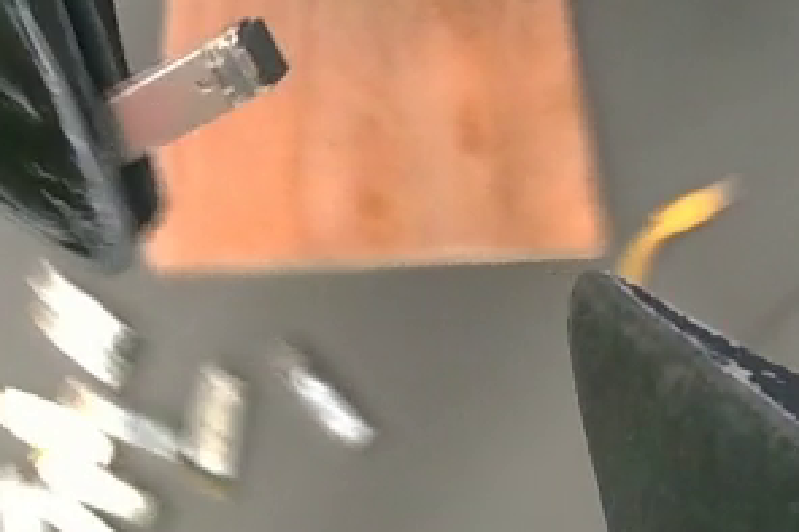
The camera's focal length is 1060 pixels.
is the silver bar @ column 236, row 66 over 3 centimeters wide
No.
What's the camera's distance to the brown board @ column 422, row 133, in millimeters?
Roughly 545 millimeters.
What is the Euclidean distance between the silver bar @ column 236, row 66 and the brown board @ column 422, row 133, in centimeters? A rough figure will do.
Roughly 35 centimeters.
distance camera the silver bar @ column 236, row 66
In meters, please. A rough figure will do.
Roughly 0.20 meters.
